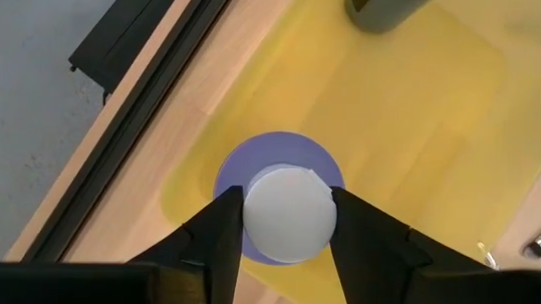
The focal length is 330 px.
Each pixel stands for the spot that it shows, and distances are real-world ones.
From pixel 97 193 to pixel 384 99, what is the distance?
0.233 meters

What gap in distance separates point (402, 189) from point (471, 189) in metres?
0.057

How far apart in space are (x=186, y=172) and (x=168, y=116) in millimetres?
45

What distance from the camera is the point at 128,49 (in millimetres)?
597

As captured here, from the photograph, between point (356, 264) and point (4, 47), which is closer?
point (356, 264)

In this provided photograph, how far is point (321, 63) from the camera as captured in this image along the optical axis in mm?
259

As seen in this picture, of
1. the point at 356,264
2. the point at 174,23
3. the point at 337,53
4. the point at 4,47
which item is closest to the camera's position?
the point at 356,264

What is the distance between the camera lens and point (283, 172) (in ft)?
0.299

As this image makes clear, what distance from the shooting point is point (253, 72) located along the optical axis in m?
0.255

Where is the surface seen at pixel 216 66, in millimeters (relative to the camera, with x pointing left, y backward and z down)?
(43, -252, -67)

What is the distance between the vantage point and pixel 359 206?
0.090 metres

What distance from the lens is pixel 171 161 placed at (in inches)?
9.85

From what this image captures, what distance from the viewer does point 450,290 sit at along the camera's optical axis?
5.1 cm

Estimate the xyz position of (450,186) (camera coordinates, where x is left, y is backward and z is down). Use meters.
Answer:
(-0.145, -0.270, 0.027)

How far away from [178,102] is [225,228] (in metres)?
0.194

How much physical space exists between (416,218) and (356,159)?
6.8 cm

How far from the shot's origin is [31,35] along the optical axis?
103.9cm

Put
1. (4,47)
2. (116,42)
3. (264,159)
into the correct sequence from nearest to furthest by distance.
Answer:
(264,159)
(116,42)
(4,47)

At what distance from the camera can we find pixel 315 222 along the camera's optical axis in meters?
0.093

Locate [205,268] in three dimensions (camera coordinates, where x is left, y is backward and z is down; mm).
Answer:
(12, -58, 21)

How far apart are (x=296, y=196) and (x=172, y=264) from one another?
4.3cm

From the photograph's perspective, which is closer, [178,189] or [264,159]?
[264,159]

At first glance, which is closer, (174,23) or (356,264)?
(356,264)
